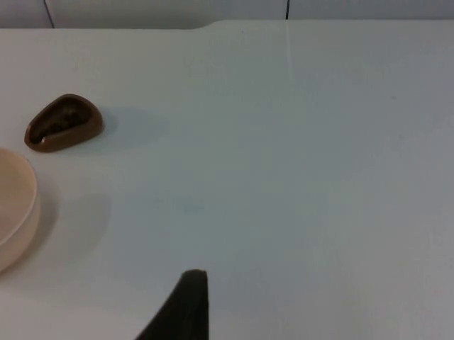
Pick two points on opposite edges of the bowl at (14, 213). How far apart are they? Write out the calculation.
Physical size ~ 10.3 cm
Edges: (20, 155), (20, 257)
Size in the image = 257 - 155 = 102 px
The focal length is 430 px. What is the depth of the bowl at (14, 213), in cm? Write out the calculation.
Distance = focal length * physical size / size in the image = 430 * 10.3 / 102 = 43.4 cm
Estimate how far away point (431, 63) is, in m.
0.64
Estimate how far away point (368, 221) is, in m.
0.46
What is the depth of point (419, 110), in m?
0.57
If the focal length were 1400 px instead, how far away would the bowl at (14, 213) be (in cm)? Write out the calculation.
Distance = focal length * physical size / size in the image = 1400 * 10.3 / 102 = 141.4 cm
